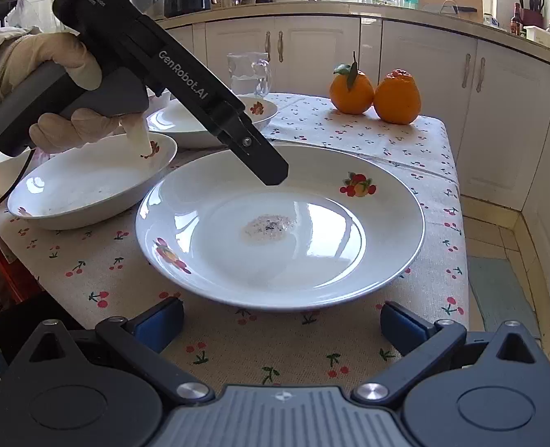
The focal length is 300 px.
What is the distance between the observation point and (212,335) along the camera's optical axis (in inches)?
5.64

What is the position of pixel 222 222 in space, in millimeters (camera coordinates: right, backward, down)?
(-37, -217, -1)

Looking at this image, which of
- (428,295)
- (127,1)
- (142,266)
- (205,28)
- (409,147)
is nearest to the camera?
(127,1)

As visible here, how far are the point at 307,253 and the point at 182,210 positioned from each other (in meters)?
0.094

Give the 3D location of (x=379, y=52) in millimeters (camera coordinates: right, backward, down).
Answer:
(406, -1022, -678)

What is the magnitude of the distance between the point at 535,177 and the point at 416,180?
1.165 m

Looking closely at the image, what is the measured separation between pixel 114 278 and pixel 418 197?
0.852 ft

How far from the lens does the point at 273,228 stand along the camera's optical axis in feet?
0.694

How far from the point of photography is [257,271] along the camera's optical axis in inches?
6.95

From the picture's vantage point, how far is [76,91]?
0.137 metres

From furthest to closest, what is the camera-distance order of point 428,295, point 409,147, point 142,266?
point 409,147
point 142,266
point 428,295

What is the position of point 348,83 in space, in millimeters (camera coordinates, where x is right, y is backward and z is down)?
(119, -453, -231)

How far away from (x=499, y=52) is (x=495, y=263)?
81.7 cm

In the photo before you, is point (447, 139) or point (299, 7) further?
point (299, 7)

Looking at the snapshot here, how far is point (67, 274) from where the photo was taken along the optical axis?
174 millimetres

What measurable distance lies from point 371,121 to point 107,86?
0.423 metres

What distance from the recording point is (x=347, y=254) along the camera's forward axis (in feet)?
0.612

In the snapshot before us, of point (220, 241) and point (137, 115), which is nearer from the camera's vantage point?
point (137, 115)

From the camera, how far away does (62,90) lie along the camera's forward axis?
13.3cm

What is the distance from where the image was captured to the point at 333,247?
0.193m

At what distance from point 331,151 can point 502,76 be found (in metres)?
1.119

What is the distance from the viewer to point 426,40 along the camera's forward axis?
90.7 cm

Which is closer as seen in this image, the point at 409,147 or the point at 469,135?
the point at 409,147
